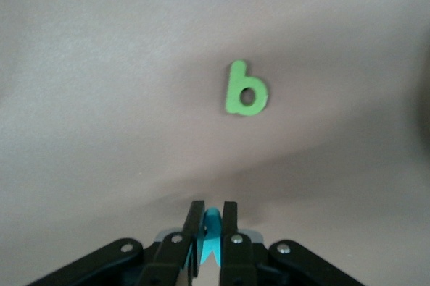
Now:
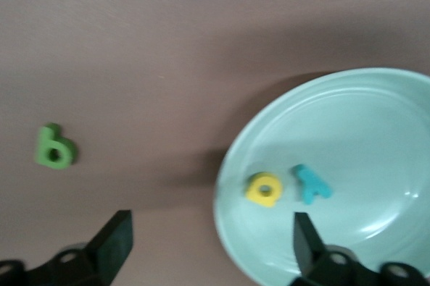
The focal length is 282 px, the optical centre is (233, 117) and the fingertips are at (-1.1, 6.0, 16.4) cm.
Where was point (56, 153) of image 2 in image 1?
[248, 94]
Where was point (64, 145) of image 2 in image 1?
[258, 80]
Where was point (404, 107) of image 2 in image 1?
out of view
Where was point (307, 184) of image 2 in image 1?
out of view
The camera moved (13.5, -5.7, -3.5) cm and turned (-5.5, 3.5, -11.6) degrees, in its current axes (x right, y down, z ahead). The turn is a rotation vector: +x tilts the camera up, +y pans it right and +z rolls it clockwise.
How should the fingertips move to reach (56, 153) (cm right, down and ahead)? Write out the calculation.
Match in image 1: (248, 94)
Lens distortion: small
With the camera's turn undone = (248, 94) rotated by (5.5, -3.5, 11.6) degrees = (238, 68)
Shift in x = 238 - 56 = 182 px
Pixels from centre = 238 - 233 = 5 px
Depth = (focal length × move right - pixels from centre × move ahead) / shift = (282 × 13.5 - 5 × (-3.5)) / 182 = (3807 - (-17.5)) / 182 = 3824.5 / 182 = 21.0 cm
Right of the camera ≈ -13.4 cm
Down from the camera ≈ 2.8 cm
Offset = (right, down, depth) - fingertips = (-13.4, 2.8, 21.0) - (-1.1, 6.0, 16.4) = (-12.3, -3.2, 4.6) cm
Is that point where the fingertips would close? no
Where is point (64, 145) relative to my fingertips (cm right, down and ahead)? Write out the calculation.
Match in image 1: (258, 80)
Lens distortion: small
With the camera's turn undone = (258, 80) rotated by (5.5, -3.5, 11.6) degrees = (251, 57)
Shift in x = 251 - 64 = 187 px
Pixels from centre = 251 - 233 = 18 px
Depth = (focal length × move right - pixels from centre × move ahead) / shift = (282 × 13.5 - 18 × (-3.5)) / 187 = (3807 - (-63)) / 187 = 3870 / 187 = 20.7 cm
Right of the camera ≈ -12.6 cm
Down from the camera ≈ 2.1 cm
Offset = (right, down, depth) - fingertips = (-12.6, 2.1, 20.7) - (-1.1, 6.0, 16.4) = (-11.5, -3.9, 4.3) cm
Is that point where the fingertips would close? no
